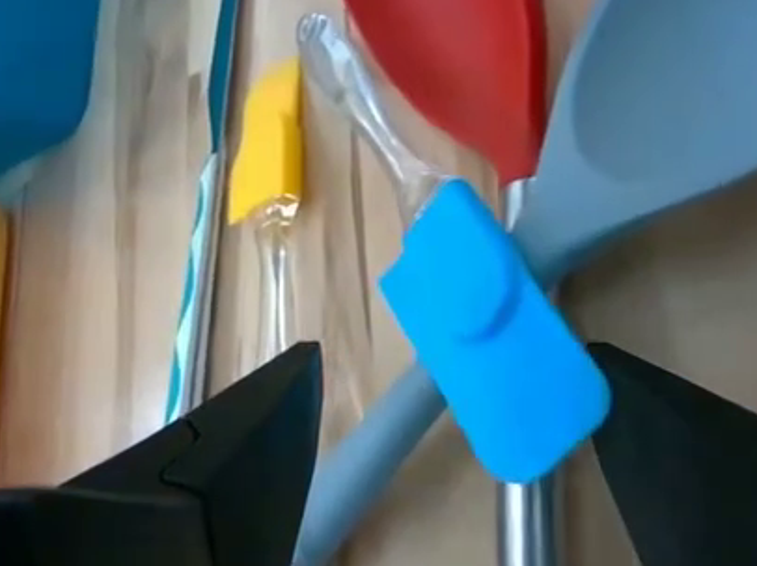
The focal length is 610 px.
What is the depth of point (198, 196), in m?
0.233
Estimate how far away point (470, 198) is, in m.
0.120
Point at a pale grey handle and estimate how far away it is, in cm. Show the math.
Location: (353, 473)
Endpoints: (327, 457), (377, 496)
Apparent size = sqrt((377 - 327)**2 + (496 - 457)**2) = 63 px
True size ~ 1.6 cm
Distance from the camera = focal length * true size / apparent size = 610 * 1.6 / 63 = 15.5 cm
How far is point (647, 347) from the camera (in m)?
0.129
